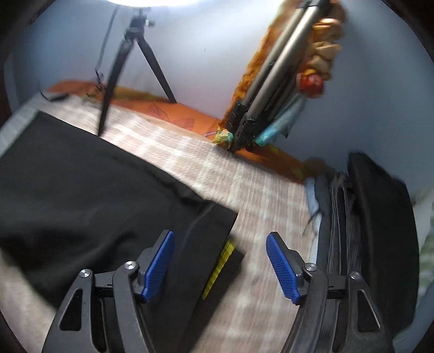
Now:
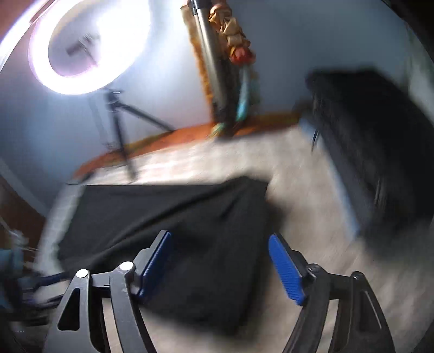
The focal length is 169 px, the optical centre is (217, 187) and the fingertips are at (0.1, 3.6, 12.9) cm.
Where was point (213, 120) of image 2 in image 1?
[224, 120]
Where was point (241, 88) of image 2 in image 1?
[283, 113]
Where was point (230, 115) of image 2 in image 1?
[252, 132]
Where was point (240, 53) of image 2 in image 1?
[314, 81]
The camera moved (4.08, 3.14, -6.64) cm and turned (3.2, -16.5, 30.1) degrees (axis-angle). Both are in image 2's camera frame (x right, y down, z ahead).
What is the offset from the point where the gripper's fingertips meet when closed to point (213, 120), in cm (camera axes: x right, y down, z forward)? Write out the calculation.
Match in image 1: (224, 120)
Lens distortion: small
Corrected for the turn = (224, 120) rotated by (-3.2, 16.5, -30.1) degrees = (238, 122)
Disparity in x = 238 - 213 = 25 px
Pixels from centre = 238 - 217 = 21 px
Depth = (focal length * move right - pixels from centre * move ahead) / disparity = (169 * 4.08 - 21 * (-6.64)) / 25 = (689.52 - (-139.44)) / 25 = 828.96 / 25 = 33.2 cm
Right of the camera ~ -0.7 cm
Down from the camera ~ -13.9 cm
From the fingertips = (right, down, depth) - fingertips = (-0.7, -13.9, 33.2) - (0.1, 3.6, 12.9) = (-0.8, -17.5, 20.3) cm
Between the fingers? no
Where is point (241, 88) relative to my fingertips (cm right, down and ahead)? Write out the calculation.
Match in image 1: (283, 113)
Lens distortion: significant, but it mostly cancels in the depth
Corrected for the turn = (283, 113) rotated by (-3.2, 16.5, -30.1) degrees = (290, 77)
Disparity in x = 290 - 241 = 49 px
Pixels from centre = 290 - 217 = 73 px
Depth = (focal length * move right - pixels from centre * move ahead) / disparity = (169 * 4.08 - 73 * (-6.64)) / 49 = (689.52 - (-484.72)) / 49 = 1174.24 / 49 = 24.0 cm
Right of the camera ~ 3.9 cm
Down from the camera ~ -16.1 cm
From the fingertips = (right, down, depth) - fingertips = (3.9, -16.1, 24.0) - (0.1, 3.6, 12.9) = (3.8, -19.7, 11.1) cm
Between the fingers? no
